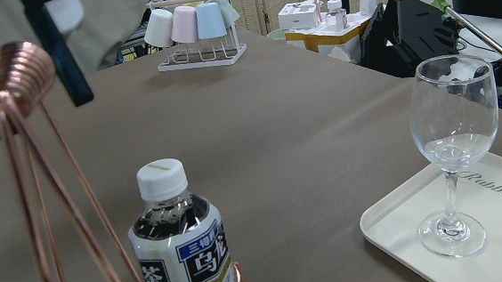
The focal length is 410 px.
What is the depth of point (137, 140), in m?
0.797
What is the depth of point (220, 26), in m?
1.078
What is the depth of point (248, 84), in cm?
94.5
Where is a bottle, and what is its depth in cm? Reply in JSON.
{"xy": [176, 237], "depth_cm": 26.4}
